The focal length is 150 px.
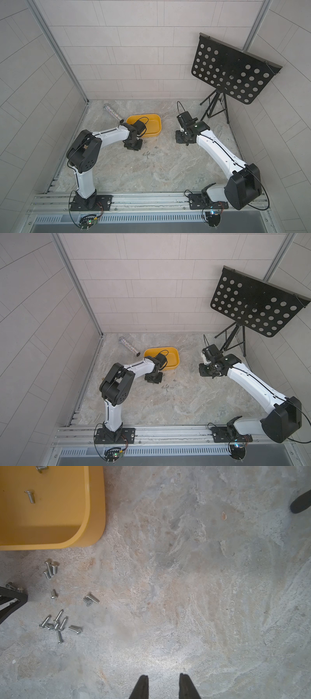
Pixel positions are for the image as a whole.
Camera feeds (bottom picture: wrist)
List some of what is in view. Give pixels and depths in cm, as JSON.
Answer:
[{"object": "box", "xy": [93, 506], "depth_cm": 19.7}]

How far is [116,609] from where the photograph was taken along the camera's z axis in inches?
10.05

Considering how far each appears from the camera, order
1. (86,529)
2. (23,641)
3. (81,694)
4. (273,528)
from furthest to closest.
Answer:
1. (23,641)
2. (81,694)
3. (273,528)
4. (86,529)

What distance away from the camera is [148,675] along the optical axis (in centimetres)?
24.4

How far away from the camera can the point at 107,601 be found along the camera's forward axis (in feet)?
0.848

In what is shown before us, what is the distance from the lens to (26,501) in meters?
0.281

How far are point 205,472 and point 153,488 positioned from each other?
80 millimetres

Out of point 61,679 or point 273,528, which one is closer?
point 273,528

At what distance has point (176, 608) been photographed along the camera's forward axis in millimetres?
238

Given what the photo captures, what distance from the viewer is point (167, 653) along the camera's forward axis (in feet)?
0.784

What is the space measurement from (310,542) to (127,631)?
0.995 feet

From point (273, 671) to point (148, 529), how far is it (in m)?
0.285

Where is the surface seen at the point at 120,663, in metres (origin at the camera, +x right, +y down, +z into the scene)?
(-0.061, 0.132, 0.253)

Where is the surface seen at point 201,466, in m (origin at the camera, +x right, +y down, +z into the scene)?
(0.070, -0.159, 0.233)

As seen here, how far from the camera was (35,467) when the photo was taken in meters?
0.272

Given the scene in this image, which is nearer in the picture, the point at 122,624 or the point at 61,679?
the point at 122,624

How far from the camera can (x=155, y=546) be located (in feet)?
0.803

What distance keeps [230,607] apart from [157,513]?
0.584 feet
